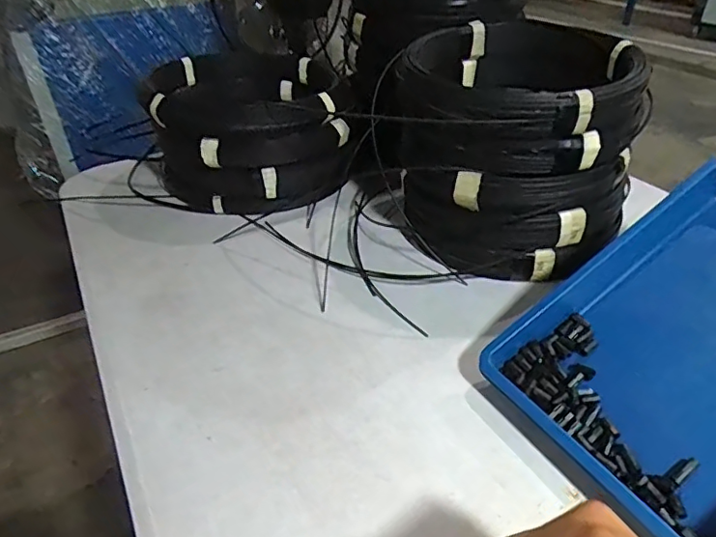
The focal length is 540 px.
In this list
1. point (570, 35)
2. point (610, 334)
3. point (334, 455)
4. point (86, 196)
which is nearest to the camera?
point (334, 455)

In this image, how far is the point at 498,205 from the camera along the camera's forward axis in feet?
1.842

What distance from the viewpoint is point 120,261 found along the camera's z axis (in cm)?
66.8

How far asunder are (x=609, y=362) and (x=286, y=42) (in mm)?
1209

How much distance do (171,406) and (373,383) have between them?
0.182 meters

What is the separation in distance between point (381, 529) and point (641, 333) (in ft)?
0.909

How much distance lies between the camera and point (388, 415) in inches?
18.43

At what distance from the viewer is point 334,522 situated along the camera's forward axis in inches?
15.33

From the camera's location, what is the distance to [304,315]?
22.57 inches

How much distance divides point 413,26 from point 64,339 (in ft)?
4.500

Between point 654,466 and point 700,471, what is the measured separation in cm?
2.9

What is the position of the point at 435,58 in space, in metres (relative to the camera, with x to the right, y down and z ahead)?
(0.092, -0.251, 0.645)

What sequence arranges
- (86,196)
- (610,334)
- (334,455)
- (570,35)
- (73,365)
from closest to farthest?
1. (334,455)
2. (610,334)
3. (570,35)
4. (86,196)
5. (73,365)

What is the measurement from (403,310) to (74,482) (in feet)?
3.438

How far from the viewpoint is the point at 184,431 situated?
1.486ft

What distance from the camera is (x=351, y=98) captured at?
78.9 centimetres

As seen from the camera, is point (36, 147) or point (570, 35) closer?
point (570, 35)

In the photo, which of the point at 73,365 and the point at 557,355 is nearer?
the point at 557,355

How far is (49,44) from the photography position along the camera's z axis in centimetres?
109.1

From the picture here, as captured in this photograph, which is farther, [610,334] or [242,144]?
[242,144]

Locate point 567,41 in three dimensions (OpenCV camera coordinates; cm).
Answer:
(24.3, -26.4, 62.6)

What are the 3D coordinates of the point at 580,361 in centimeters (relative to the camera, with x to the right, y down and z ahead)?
(19.5, 8.2, 47.5)

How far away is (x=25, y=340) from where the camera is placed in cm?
154.4
